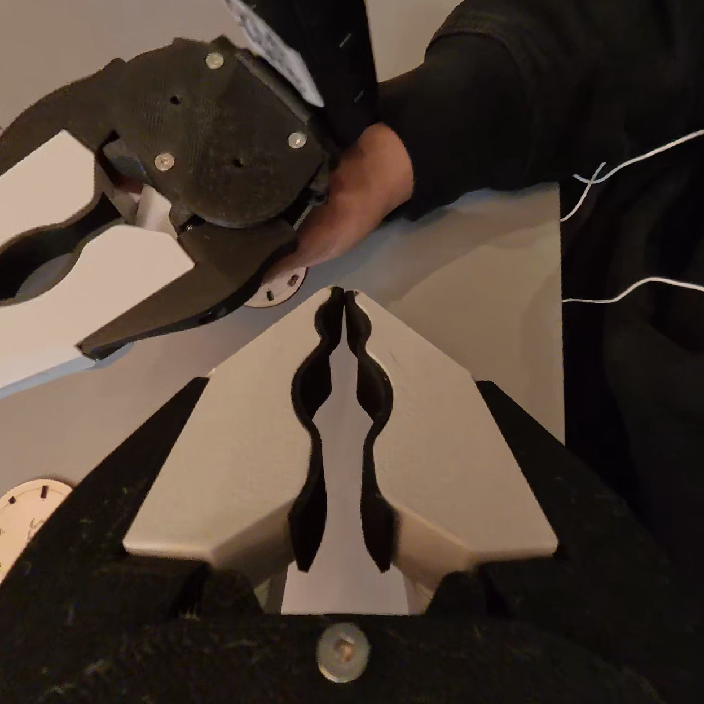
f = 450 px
more distant of pixel (585, 12) / pixel (5, 22): Pixel (5, 22).
camera proximity pixel (20, 427) vs pixel (394, 487): Pixel (394, 487).
Euclidean distance pixel (165, 238) to pixel (20, 427): 17.8 centimeters.
measured depth of pixel (93, 120): 14.3 centimeters.
greater camera distance (pixel (165, 238), pixel (540, 111)): Pixel (540, 111).
